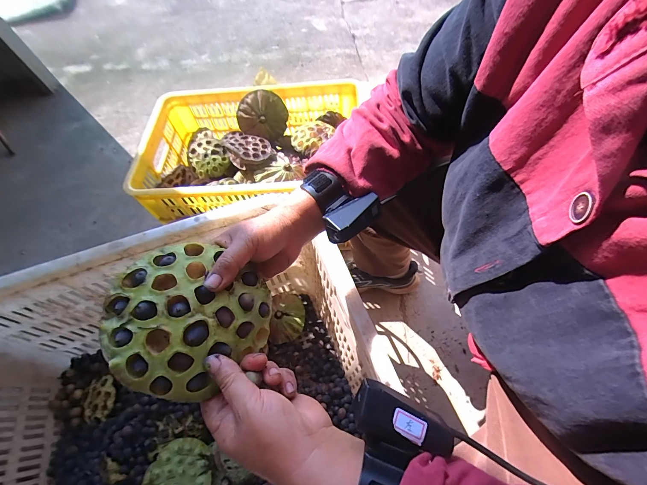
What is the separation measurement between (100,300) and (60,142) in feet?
3.339

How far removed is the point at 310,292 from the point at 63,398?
1.966 ft

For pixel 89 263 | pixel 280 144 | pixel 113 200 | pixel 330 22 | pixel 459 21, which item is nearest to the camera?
pixel 459 21

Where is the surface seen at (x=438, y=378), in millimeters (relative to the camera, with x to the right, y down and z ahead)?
(272, 322, 678)

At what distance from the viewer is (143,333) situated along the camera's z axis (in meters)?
0.232

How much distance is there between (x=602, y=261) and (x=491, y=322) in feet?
0.336

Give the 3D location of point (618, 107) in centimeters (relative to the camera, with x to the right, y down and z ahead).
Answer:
(13.5, -6.2, 13.0)

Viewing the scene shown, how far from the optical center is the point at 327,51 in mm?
1409

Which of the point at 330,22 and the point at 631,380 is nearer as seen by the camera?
the point at 631,380

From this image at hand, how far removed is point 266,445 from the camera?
20.0 cm

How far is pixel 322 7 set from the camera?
5.572 feet

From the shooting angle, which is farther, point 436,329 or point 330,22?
point 330,22

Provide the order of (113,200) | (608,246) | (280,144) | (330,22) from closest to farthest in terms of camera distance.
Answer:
(608,246) < (280,144) < (113,200) < (330,22)

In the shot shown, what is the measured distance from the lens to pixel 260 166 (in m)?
0.704

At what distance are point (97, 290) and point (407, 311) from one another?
68.8cm

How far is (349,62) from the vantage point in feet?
4.528

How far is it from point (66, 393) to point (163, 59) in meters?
1.538

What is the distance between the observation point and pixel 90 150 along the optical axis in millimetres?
1130

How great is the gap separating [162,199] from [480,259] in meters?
0.648

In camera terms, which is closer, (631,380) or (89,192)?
(631,380)

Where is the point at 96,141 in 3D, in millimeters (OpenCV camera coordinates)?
(-933, -417, 1174)

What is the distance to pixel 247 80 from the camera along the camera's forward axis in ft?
4.459

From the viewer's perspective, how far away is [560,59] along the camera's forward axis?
0.564ft
